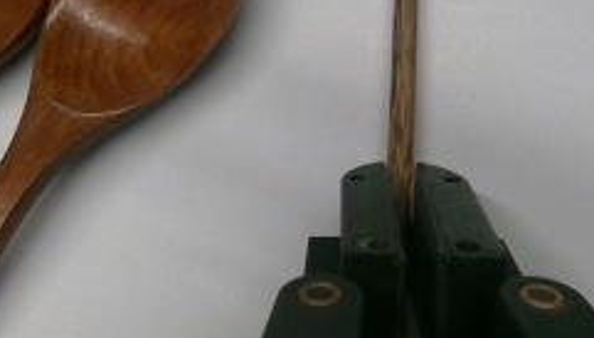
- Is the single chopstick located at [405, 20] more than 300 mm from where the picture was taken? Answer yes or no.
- no
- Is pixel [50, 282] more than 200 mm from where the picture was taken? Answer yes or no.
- no
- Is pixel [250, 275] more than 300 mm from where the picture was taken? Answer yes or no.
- no
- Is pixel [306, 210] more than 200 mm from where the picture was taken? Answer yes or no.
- no
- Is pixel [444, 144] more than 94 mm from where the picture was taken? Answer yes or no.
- yes
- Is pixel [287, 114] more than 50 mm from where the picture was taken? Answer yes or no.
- yes
